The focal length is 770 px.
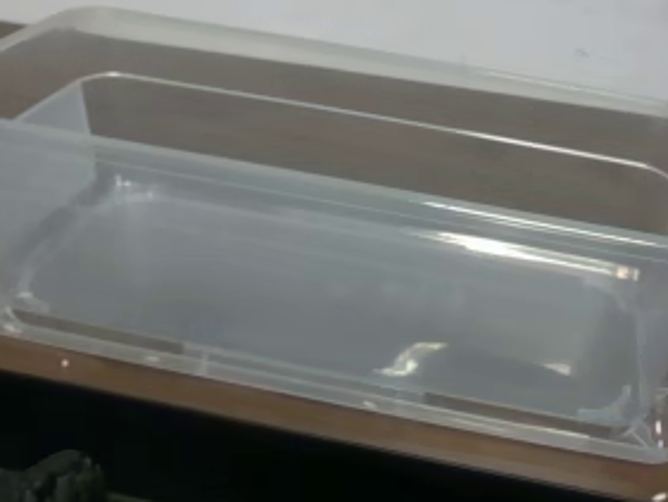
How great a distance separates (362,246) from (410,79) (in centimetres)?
12.0

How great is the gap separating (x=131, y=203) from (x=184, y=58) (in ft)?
0.378

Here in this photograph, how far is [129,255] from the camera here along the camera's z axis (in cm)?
33.5

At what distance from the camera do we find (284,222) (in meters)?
0.297

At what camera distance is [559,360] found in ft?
0.991

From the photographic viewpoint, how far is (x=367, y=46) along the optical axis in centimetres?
60.3

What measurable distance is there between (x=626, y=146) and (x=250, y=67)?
19.1 centimetres

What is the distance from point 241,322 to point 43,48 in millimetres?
161

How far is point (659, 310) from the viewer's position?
271mm

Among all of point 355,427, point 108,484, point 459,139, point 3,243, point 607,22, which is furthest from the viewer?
point 607,22

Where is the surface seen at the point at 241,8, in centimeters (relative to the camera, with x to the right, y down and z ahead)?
(-7.0, -19.0, 61.4)

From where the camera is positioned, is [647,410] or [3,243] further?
[3,243]

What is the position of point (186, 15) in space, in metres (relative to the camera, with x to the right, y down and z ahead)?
(-0.114, -0.187, 0.629)

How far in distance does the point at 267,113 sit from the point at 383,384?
157mm

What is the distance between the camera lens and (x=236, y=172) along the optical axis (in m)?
0.281

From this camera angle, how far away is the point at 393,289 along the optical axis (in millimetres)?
305

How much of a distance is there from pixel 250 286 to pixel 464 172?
13.2 centimetres

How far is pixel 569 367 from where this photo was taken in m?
0.302

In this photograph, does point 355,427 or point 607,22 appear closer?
point 355,427

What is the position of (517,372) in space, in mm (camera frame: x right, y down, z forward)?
(75, 50, 312)

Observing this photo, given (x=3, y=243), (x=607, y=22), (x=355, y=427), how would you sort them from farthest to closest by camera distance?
(x=607, y=22)
(x=3, y=243)
(x=355, y=427)

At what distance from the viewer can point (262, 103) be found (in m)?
0.403

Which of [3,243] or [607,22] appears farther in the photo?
[607,22]
